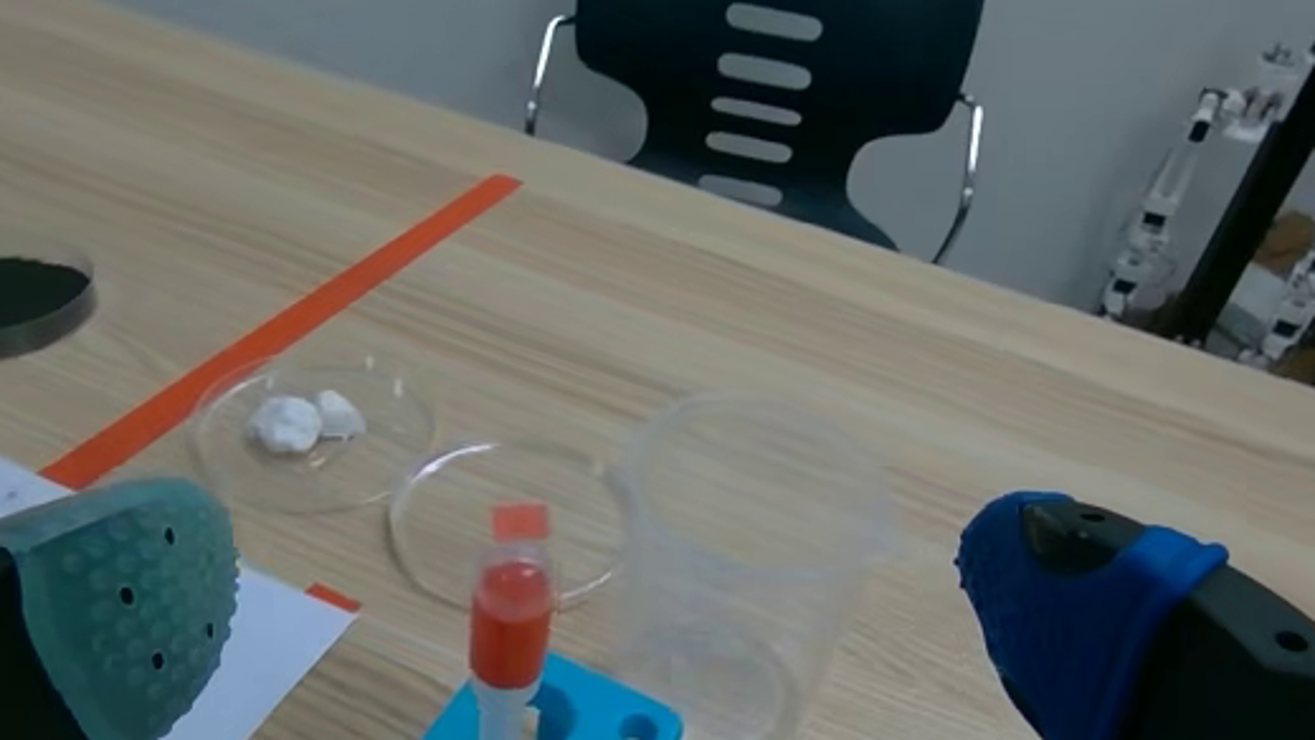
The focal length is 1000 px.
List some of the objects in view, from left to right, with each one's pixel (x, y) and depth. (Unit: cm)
white cotton ball: [287, 424], 37.7 cm
white cotton ball: [340, 419], 38.9 cm
clear petri dish: [396, 406], 41.4 cm
clear petri dish: [439, 518], 37.1 cm

